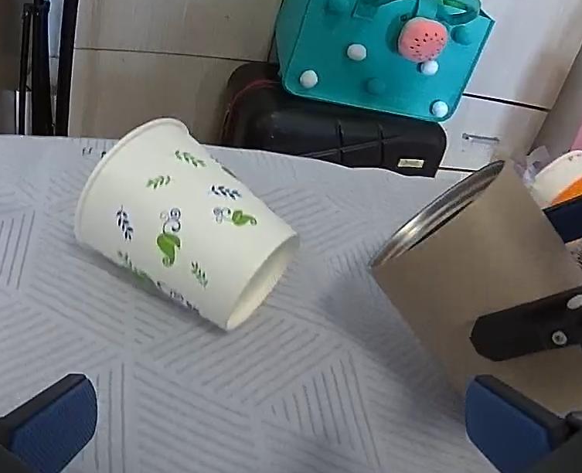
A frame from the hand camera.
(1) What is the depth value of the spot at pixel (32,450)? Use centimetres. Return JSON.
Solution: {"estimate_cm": 10.3}
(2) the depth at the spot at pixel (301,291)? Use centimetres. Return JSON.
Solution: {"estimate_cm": 28.5}
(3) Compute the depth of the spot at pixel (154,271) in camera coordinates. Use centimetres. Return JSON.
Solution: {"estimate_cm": 23.3}
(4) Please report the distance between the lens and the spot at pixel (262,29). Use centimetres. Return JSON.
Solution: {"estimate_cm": 91.7}
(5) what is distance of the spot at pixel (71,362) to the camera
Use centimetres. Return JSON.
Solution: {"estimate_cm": 21.6}
